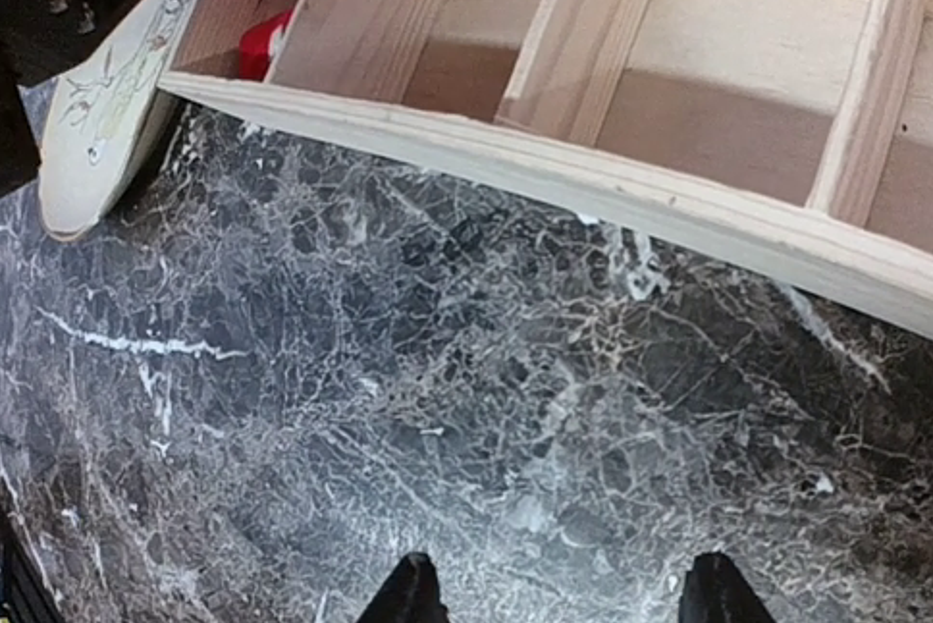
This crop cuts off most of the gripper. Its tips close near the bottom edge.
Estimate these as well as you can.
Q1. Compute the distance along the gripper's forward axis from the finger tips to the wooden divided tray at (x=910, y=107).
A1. Approximately 3.7 inches.

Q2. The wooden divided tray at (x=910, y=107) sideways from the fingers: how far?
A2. Right by 3.2 inches.

